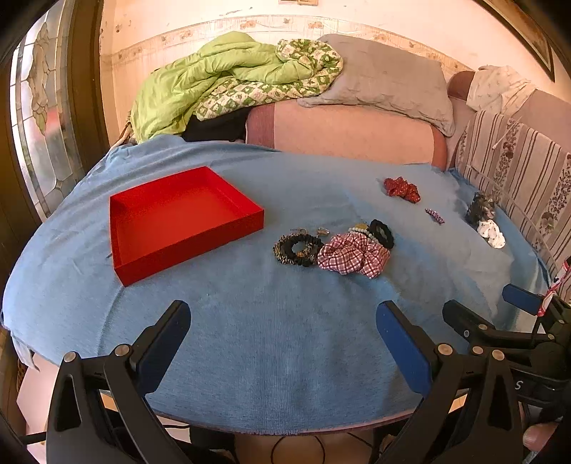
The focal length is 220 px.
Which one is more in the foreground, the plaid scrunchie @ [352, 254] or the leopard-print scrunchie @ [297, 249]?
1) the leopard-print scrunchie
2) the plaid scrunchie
2
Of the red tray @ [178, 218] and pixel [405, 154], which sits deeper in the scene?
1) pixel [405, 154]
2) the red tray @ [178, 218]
1
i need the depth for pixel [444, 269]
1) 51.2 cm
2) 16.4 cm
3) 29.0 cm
3
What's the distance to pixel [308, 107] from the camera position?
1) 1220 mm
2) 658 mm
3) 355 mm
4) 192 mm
2
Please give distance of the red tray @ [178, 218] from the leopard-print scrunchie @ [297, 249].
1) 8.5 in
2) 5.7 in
1
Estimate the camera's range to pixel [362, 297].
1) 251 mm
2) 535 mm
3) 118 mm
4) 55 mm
1
